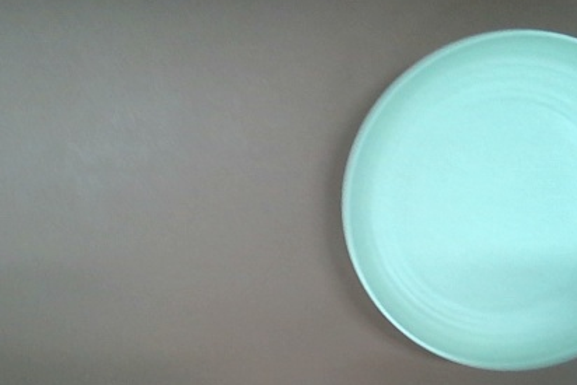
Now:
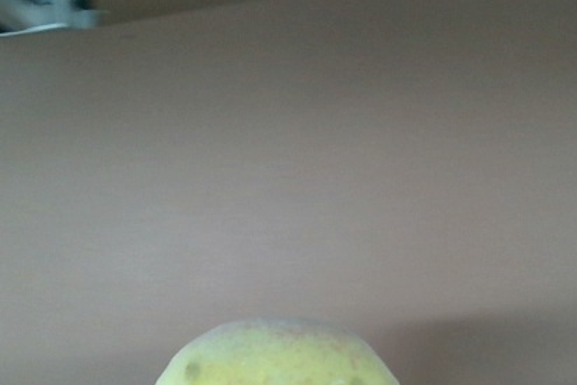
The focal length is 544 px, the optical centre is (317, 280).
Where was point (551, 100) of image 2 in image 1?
[176, 4]
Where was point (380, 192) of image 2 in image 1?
[47, 69]
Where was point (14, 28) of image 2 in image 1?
out of view
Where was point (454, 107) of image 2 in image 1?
[104, 3]
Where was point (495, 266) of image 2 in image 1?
[129, 136]
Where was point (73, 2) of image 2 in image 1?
out of view
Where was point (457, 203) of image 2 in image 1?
[104, 83]
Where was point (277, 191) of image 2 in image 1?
out of view
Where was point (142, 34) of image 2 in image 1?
out of view
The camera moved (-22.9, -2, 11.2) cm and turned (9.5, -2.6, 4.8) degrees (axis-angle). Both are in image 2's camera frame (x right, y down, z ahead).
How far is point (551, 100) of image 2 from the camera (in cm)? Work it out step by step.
Match in image 1: (176, 4)
Lens distortion: small
Without the rotation = (176, 4) rotated by (-9.5, 2.6, -4.8) degrees = (193, 122)
Shift in x = 193 − 551 = -358 px
Pixels from centre = 193 − 317 = -124 px
Depth = (focal length × move right − pixels from centre × move ahead) ÷ shift = (544 × (-22.9) − (-124) × 11.2) ÷ (-358) = (-12457.6 − (-1388.8)) ÷ (-358) = -11068.8 ÷ (-358) = 30.9 cm
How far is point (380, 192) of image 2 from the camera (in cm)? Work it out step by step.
Match in image 1: (47, 69)
Lens distortion: small
Without the rotation = (47, 69) rotated by (-9.5, 2.6, -4.8) degrees = (76, 191)
Shift in x = 76 − 380 = -304 px
Pixels from centre = 76 − 317 = -241 px
Depth = (focal length × move right − pixels from centre × move ahead) ÷ shift = (544 × (-22.9) − (-241) × 11.2) ÷ (-304) = (-12457.6 − (-2699.2)) ÷ (-304) = -9758.4 ÷ (-304) = 32.1 cm
